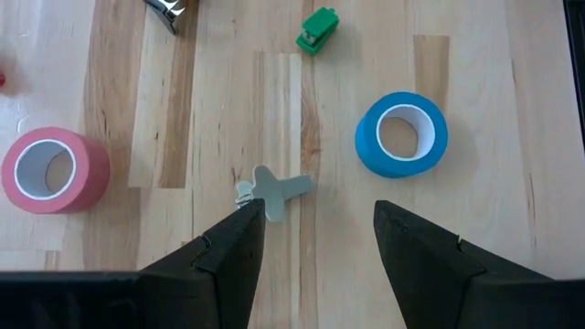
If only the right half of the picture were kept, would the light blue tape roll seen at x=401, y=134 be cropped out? no
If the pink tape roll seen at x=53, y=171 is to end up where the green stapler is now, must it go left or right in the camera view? right
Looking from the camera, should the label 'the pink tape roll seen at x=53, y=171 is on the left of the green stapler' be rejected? no
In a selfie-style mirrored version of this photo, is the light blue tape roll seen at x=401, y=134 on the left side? yes
